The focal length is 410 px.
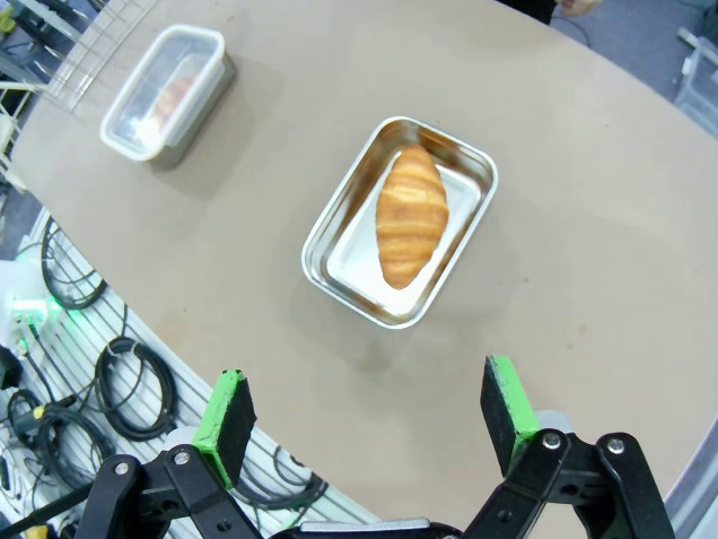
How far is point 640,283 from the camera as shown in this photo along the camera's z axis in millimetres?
367

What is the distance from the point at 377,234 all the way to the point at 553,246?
0.184 metres

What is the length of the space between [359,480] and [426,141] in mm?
360

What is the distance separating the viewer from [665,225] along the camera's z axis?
0.367m

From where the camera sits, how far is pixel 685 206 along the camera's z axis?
1.190ft

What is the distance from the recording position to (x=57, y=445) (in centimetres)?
62.7

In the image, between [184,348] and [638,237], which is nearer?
[638,237]

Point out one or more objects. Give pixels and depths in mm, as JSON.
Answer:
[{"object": "lidded pan", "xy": [167, 90], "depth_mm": 472}]

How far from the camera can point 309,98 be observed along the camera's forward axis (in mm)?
462

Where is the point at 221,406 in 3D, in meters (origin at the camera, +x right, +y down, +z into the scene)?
(-0.041, 0.041, 0.113)

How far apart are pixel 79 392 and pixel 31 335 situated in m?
0.170

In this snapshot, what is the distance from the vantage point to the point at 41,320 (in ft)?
2.158

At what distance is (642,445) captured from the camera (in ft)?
1.125

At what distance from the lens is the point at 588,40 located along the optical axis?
1.351 metres

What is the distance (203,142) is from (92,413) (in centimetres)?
55.4

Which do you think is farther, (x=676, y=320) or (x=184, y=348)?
(x=184, y=348)

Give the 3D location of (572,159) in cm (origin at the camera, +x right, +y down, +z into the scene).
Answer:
(23.4, -12.1, 39.6)
